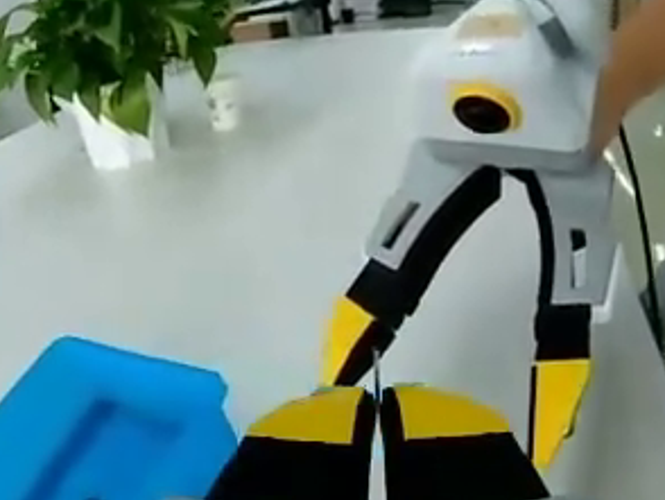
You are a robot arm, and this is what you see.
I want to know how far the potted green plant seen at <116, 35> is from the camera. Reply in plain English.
The potted green plant seen at <116, 35> lies at roughly 44.9 cm from the camera.

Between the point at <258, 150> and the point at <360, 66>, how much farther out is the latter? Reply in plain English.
Along the depth axis, the point at <360, 66> lies beyond the point at <258, 150> by 42.0 cm.

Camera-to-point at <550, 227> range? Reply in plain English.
Seen from the camera, the point at <550, 227> lies at a depth of 18.4 cm.

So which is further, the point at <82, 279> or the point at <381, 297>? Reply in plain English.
Of the point at <82, 279> and the point at <381, 297>, the more remote from the camera is the point at <82, 279>.

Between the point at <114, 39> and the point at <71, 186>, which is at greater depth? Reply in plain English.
As for the point at <114, 39> and the point at <71, 186>, the farther away is the point at <71, 186>.

